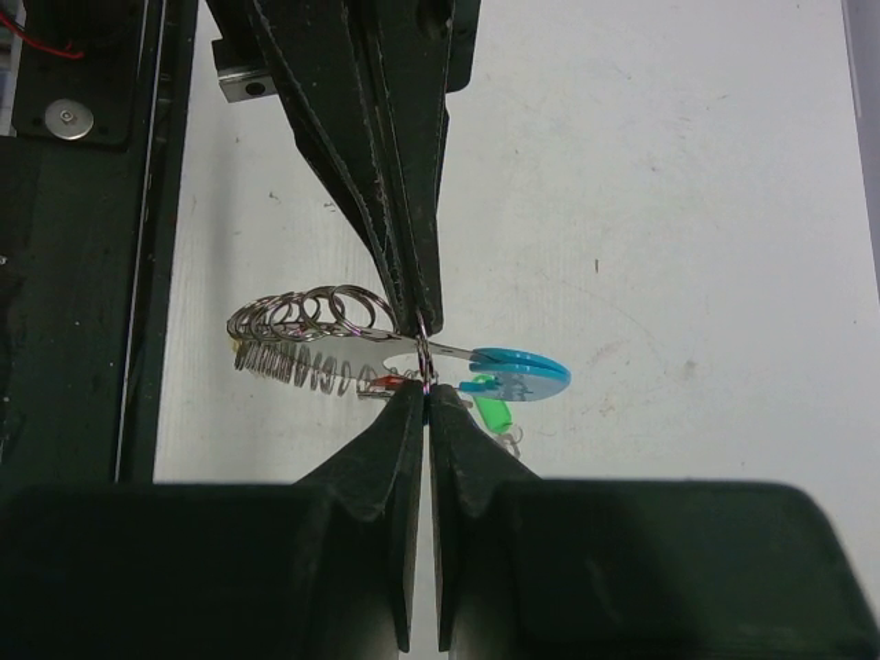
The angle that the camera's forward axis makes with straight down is 19 degrees.
